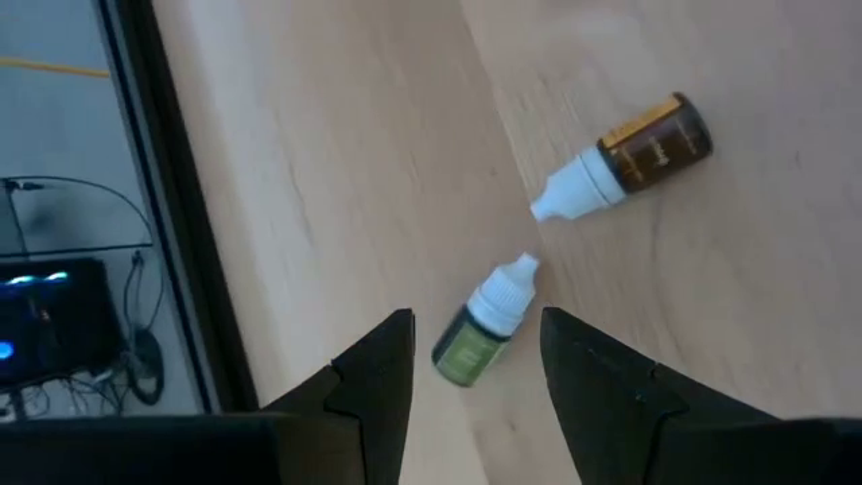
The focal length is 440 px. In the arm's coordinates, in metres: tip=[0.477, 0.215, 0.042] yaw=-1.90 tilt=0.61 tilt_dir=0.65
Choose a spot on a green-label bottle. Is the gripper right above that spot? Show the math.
Green-label bottle: pixel (485, 324)
Going straight down, the gripper lands at: (514, 307)
Gap right in the image: about -0.008 m
Gap up in the image: about -0.006 m
Image right, in the arm's axes = (cos(yaw), sin(yaw)) = (cos(-1.90), sin(-1.90)) = (-0.323, -0.946)
Image up, in the arm's axes = (-sin(yaw), cos(yaw)) = (0.946, -0.323)
Move = gap right * image right + gap up * image up = -0.008 * (-0.323, -0.946) + (-0.006) * (0.946, -0.323) = (-0.003, 0.010) m
Target = tip + move = (0.477, 0.215) + (-0.003, 0.010) = (0.474, 0.225) m
Distance to move = sqrt((-0.003)^2 + 0.010^2) = 0.010 m
Lined up (within 0.02 m)? 0.010 < 0.02, so yes
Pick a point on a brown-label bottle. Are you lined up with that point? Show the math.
Brown-label bottle: pixel (622, 160)
Going straight down, the gripper lands at: (514, 307)
Gap right in the image: about 0.033 m
Gap up in the image: about 0.041 m
Image right, in the arm's axes = (cos(yaw), sin(yaw)) = (cos(-1.90), sin(-1.90)) = (-0.323, -0.946)
Image up, in the arm's axes = (-sin(yaw), cos(yaw)) = (0.946, -0.323)
Move = gap right * image right + gap up * image up = 0.033 * (-0.323, -0.946) + 0.041 * (0.946, -0.323) = (0.028, -0.044) m
Target = tip + move = (0.477, 0.215) + (0.028, -0.044) = (0.505, 0.171) m
Distance to move = sqrt(0.028^2 + (-0.044)^2) = 0.052 m
Lined up (within 0.02 m)? 0.052 >= 0.02, so no
